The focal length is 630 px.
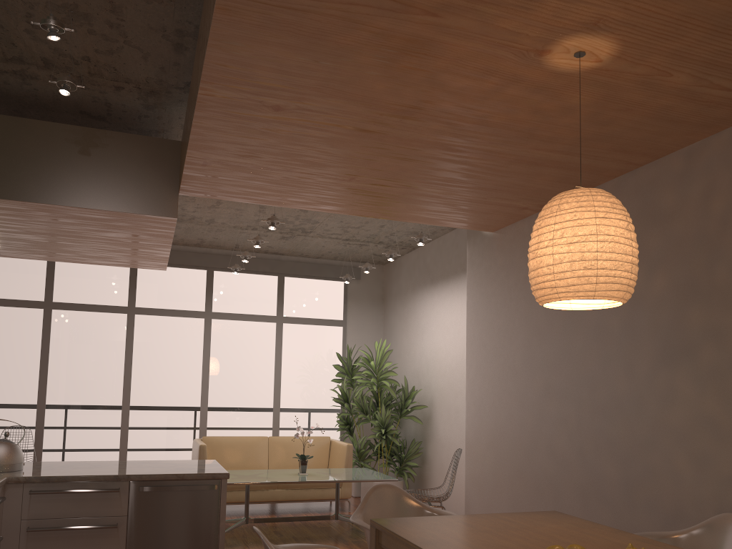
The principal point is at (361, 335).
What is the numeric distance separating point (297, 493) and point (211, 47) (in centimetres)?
552

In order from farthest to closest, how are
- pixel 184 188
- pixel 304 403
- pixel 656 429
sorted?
pixel 304 403
pixel 184 188
pixel 656 429

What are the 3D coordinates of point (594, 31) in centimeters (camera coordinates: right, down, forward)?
(89, -116, 241)

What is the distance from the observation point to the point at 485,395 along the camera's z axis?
537cm

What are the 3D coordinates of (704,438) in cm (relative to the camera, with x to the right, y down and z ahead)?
(178, 53, 327)

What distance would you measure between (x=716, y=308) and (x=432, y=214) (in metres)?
2.25

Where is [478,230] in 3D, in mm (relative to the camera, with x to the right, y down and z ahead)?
(992, -891, 5340)

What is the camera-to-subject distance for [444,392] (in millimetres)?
7656

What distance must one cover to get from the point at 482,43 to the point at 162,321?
23.0 ft

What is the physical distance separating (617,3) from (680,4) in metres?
0.22

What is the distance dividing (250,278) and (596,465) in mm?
6189

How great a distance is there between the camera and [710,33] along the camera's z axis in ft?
7.88

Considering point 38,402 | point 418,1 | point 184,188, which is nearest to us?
point 418,1

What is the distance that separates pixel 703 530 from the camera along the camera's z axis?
314 centimetres

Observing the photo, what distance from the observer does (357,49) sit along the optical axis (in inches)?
101

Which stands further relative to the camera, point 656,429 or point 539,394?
point 539,394

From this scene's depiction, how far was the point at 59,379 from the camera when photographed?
8195mm

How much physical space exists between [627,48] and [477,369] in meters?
3.33

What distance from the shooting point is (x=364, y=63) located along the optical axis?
2.68 meters

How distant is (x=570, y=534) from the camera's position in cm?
272

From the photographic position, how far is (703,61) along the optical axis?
2.60 meters

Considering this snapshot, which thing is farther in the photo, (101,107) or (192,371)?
(192,371)

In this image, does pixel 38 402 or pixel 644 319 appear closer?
pixel 644 319
